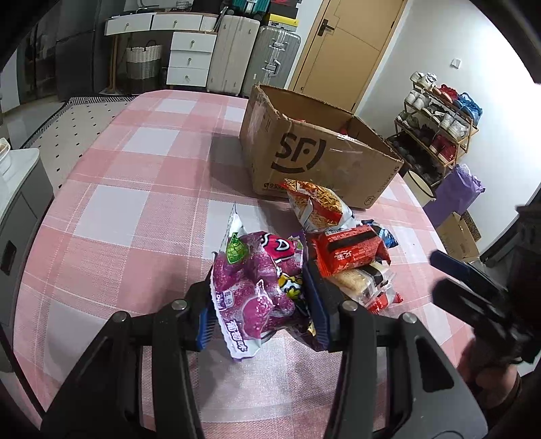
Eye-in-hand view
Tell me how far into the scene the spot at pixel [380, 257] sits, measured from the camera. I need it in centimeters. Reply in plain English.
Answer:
From where the picture was taken, the spot at pixel [380, 257] is about 21.6 centimeters away.
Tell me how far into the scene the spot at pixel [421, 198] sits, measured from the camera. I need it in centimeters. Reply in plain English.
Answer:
From where the picture was taken, the spot at pixel [421, 198] is about 121.7 centimeters away.
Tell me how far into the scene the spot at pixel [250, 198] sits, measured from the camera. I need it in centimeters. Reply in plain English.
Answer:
From where the picture was taken, the spot at pixel [250, 198] is about 30.8 centimeters away.
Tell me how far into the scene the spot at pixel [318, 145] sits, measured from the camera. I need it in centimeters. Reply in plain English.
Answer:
From where the picture was taken, the spot at pixel [318, 145] is about 24.9 centimeters away.
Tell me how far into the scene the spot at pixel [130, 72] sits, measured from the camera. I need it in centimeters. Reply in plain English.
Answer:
From where the picture was taken, the spot at pixel [130, 72] is about 145.5 centimeters away.
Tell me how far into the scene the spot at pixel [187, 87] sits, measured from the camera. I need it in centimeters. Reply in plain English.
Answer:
From where the picture was taken, the spot at pixel [187, 87] is about 187.3 centimeters away.
